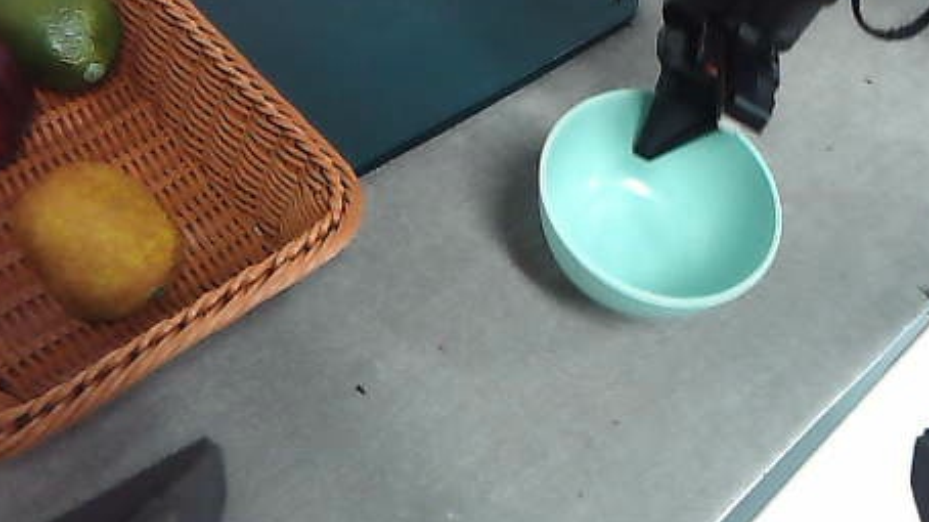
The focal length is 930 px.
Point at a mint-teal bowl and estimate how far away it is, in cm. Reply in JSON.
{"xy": [664, 236], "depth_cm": 50.8}
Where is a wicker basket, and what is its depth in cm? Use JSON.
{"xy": [262, 199], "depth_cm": 44.7}
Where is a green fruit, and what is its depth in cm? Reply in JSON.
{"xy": [39, 5], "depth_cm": 43.3}
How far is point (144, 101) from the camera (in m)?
0.480
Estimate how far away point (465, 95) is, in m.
0.534
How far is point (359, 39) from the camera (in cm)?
54.0
